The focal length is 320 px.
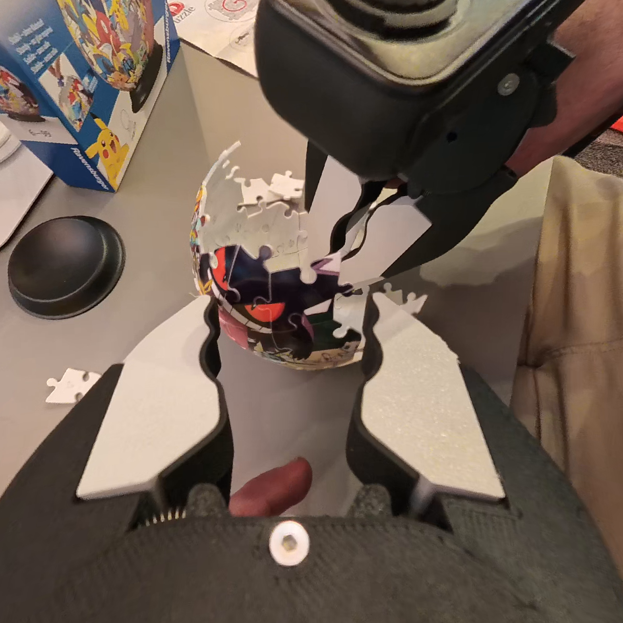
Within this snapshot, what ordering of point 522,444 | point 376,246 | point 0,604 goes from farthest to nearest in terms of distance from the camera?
1. point 376,246
2. point 522,444
3. point 0,604

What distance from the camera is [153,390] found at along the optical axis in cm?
7.8

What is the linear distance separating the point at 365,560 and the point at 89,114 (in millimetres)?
308

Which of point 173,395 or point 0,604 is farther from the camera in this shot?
point 173,395

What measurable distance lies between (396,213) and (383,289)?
0.093m

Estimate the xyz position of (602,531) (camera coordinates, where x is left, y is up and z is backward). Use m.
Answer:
(-0.175, -0.134, -0.202)

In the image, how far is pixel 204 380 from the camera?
0.081m

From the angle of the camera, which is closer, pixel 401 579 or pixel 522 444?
pixel 401 579

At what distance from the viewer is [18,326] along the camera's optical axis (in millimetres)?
226

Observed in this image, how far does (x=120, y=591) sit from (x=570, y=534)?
0.232 feet

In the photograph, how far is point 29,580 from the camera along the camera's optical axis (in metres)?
0.044

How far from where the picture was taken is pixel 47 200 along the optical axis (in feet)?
0.872

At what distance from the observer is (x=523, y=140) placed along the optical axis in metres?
0.143

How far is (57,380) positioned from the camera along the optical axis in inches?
8.29

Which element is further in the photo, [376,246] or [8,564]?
[376,246]

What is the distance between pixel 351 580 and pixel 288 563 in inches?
0.41

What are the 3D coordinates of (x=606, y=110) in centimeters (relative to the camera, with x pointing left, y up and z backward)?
(-12.0, 8.2, -14.3)

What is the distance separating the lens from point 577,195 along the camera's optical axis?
312mm

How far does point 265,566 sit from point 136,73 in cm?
36.2

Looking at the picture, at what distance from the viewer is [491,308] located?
243 millimetres

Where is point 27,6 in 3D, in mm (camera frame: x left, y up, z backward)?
(161, 171, -175)

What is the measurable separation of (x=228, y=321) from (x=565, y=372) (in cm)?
25.5

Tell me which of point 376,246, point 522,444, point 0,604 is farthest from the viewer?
point 376,246
